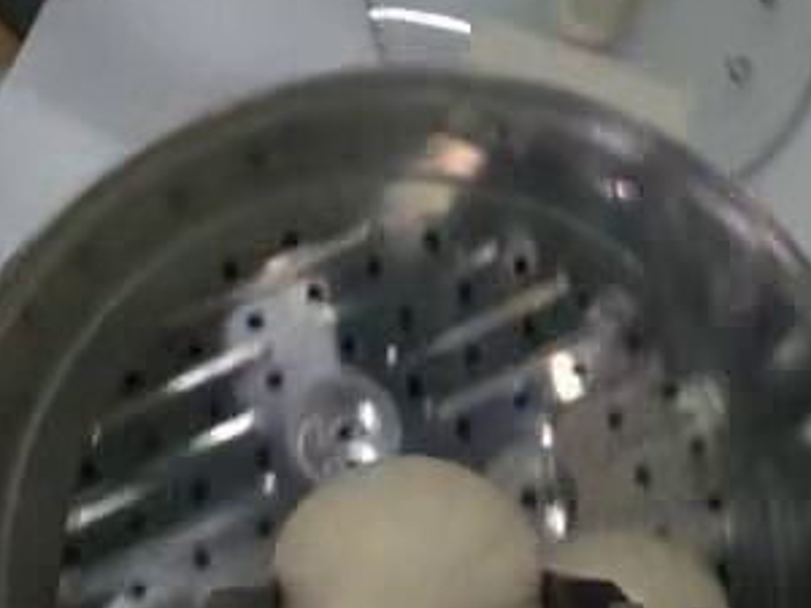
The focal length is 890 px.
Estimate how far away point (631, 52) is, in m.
0.51
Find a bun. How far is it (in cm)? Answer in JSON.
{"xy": [390, 563], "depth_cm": 23.2}
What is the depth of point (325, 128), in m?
0.28
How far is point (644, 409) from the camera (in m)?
0.33
